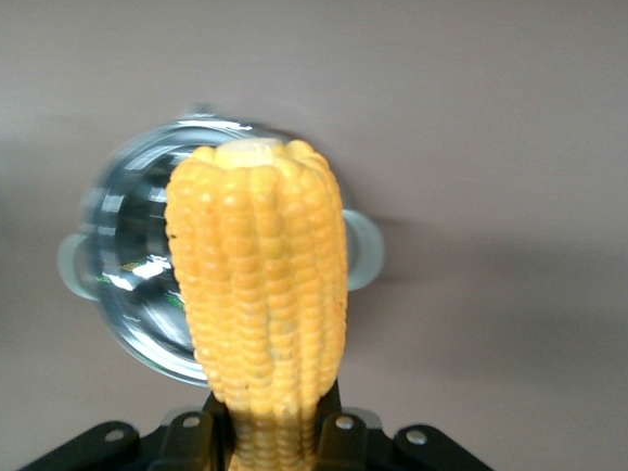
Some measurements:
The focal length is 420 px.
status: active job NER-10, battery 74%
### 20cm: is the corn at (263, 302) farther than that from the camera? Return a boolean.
False

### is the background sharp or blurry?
blurry, with some motion blur

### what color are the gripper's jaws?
the gripper's jaws are black.

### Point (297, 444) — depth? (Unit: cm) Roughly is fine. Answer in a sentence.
The range from the camera to point (297, 444) is 13cm.

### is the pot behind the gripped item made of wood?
no, it's shiny and metallic

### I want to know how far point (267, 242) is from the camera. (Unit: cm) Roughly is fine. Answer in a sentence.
The distance from the camera to point (267, 242) comes out to 10cm.

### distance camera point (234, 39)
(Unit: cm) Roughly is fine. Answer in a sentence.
The camera is separated from point (234, 39) by 46cm.

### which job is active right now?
the active job is NER-10.

